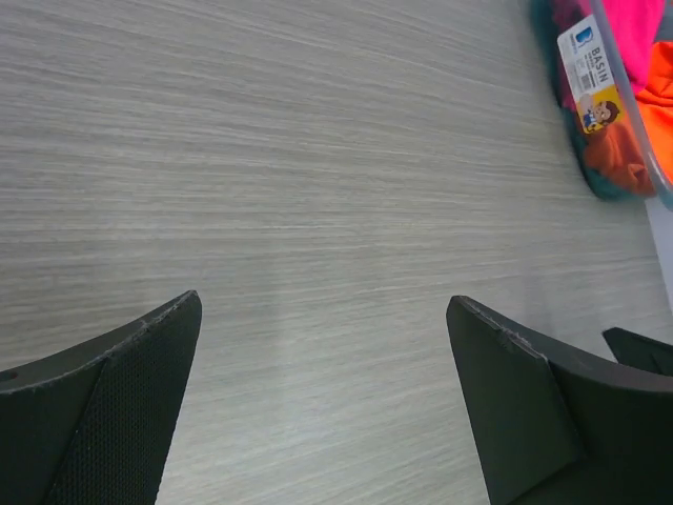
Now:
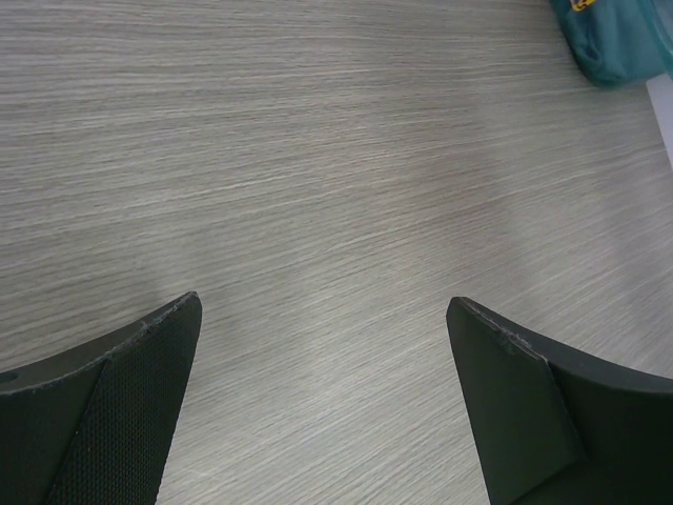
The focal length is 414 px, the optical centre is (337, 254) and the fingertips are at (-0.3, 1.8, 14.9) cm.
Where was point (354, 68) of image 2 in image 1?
[397, 151]
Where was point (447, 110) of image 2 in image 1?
[468, 196]
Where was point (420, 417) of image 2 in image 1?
[409, 456]
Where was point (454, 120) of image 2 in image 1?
[473, 205]
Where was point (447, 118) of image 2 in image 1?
[467, 202]
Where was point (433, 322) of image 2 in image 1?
[434, 373]
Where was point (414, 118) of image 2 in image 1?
[440, 198]
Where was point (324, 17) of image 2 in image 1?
[379, 107]
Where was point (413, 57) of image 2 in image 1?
[445, 149]
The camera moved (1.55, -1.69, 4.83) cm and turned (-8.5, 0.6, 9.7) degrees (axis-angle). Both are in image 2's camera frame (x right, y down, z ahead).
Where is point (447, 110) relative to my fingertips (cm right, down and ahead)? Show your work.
In image 1: (468, 196)
Lens distortion: small
Corrected for the turn = (468, 196) rotated by (8.5, -0.6, -9.7) degrees = (451, 110)
Shift in x = 451 − 447 = 4 px, too small to triangulate
Depth ≈ 34.1 cm
Right of the camera = (x − centre x) × depth / focal length = (447 − 337) × 34.1 / 414 = 9.1 cm
Down from the camera = (y − centre y) × depth / focal length = (110 − 254) × 34.1 / 414 = -11.9 cm
Offset = (right, down, depth) − fingertips = (9.1, -11.9, 34.1) − (-0.3, 1.8, 14.9) = (9.4, -13.7, 19.2) cm
If I closed now, would that point be between the fingertips? no
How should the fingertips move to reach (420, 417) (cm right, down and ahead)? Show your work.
In image 1: (409, 456)
Lens distortion: small
Corrected for the turn = (409, 456) rotated by (8.5, -0.6, -9.7) degrees = (427, 371)
Shift in y = 371 − 417 = -46 px
Pixels from centre = 371 − 254 = 117 px
Depth = (focal length × move down − pixels from centre × move ahead) / shift = (414 × (-1.69) − 117 × 4.83) / (-46) = (-699.66 − 565.11) / (-46) = -1264.77 / (-46) = 27.5 cm
Right of the camera = (x − centre x) × depth / focal length = (420 − 337) × 27.5 / 414 = 5.5 cm
Down from the camera = (y − centre y) × depth / focal length = (417 − 254) × 27.5 / 414 = 10.8 cm
Offset = (right, down, depth) − fingertips = (5.5, 10.8, 27.5) − (-0.3, 1.8, 14.9) = (5.8, 9.0, 12.6) cm
If I closed now, would that point be between the fingertips? no
